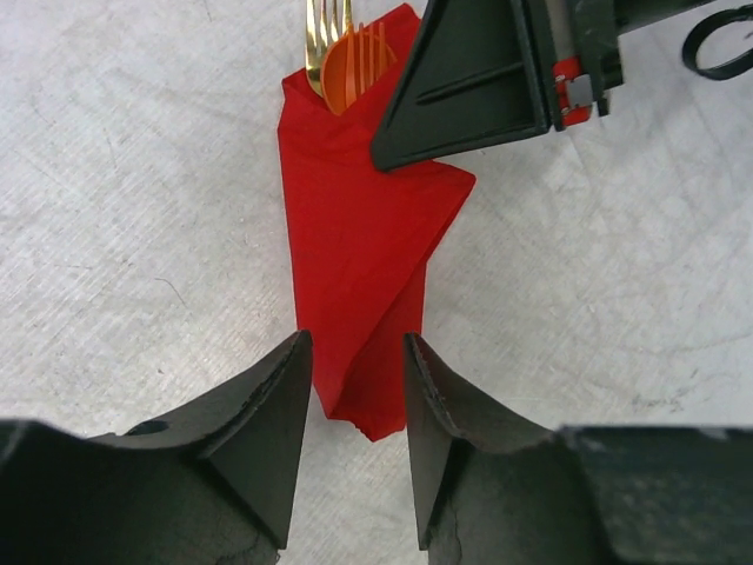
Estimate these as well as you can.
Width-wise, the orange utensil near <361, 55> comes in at 26 millimetres.
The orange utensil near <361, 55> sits 227 millimetres from the camera.
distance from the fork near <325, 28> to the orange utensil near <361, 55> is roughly 31 millimetres
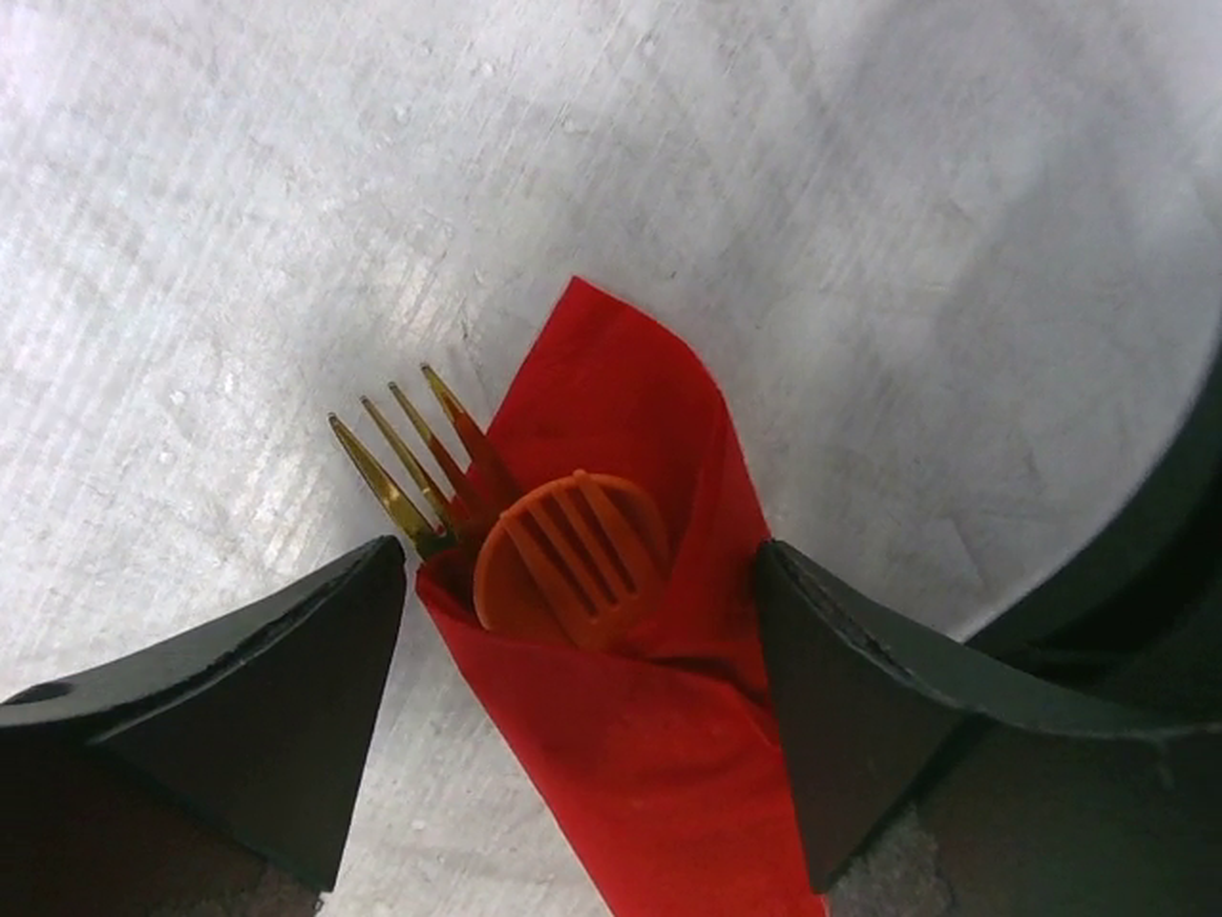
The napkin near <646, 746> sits 146 millimetres from the camera.
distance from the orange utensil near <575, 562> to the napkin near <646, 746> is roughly 39 millimetres
